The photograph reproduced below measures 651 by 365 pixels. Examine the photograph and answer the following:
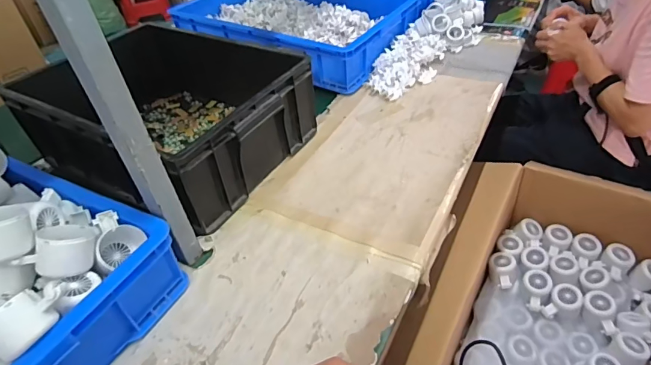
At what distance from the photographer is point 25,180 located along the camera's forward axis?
656mm

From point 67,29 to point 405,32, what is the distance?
913mm

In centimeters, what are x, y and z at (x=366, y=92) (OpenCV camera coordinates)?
(10.1, -21.6, 99.5)

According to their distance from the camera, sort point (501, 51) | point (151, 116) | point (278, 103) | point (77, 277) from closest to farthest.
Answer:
point (77, 277)
point (278, 103)
point (151, 116)
point (501, 51)

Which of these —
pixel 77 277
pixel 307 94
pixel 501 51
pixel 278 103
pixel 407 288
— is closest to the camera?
pixel 77 277

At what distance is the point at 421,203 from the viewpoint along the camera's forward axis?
70.5 cm

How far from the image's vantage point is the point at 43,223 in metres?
0.54

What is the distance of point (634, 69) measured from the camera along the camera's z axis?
81.6 centimetres

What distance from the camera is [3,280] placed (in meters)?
0.50

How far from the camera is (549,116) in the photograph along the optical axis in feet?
3.71

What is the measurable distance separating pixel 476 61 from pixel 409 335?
0.75 meters

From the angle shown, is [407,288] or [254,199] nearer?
[407,288]

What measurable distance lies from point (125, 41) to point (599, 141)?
3.689 feet

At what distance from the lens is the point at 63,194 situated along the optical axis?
0.61 metres

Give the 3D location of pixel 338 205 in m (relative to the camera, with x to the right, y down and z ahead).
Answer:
(0.024, 0.039, 0.720)

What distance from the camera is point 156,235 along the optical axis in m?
0.56

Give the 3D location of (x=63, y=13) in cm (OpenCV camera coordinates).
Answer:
(-23.7, -15.4, 39.1)

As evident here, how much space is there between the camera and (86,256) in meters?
0.52

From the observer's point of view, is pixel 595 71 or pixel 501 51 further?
pixel 501 51

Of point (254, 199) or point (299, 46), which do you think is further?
point (299, 46)

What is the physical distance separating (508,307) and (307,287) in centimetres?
49.5

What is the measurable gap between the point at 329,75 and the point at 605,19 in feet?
2.32

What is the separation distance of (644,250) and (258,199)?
81.7 centimetres
